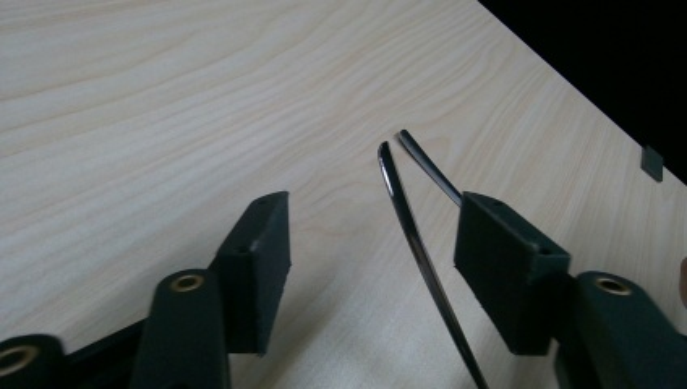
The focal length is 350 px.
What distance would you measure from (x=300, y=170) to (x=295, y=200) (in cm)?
1.7

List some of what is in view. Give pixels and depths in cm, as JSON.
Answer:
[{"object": "desk", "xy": [164, 98], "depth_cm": 16.3}]

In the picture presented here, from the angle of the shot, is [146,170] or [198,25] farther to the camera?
[198,25]

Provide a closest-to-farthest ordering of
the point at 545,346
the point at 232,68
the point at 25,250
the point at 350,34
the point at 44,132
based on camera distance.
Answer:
the point at 545,346
the point at 25,250
the point at 44,132
the point at 232,68
the point at 350,34

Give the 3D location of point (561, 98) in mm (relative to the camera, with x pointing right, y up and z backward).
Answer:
(204, 91, -328)

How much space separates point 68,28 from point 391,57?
187 mm

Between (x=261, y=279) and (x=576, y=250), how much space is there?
8.88 inches

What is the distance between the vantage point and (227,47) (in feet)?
0.640

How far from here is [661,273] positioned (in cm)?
24.8

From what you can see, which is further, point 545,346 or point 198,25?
point 198,25

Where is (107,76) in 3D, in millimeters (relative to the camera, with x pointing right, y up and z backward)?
(-106, 53, -157)

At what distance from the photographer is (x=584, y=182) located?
26.9 cm

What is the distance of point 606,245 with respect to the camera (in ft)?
0.786

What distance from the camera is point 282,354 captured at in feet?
0.423

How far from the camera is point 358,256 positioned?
0.161m

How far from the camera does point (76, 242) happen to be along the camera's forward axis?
0.121 metres

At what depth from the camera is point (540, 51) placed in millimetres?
398

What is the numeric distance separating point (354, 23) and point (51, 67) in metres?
0.185
